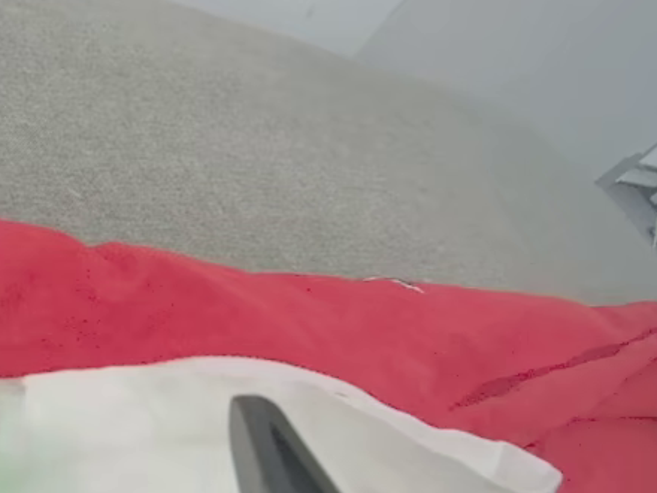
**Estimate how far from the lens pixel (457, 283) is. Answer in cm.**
34.0 cm.

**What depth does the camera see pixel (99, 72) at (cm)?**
26.5 cm.

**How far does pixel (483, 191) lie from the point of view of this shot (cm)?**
43.0 cm.

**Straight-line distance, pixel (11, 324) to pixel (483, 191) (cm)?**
31.2 cm.

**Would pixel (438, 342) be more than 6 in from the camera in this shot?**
Yes.

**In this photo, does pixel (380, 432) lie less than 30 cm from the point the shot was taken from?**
Yes.

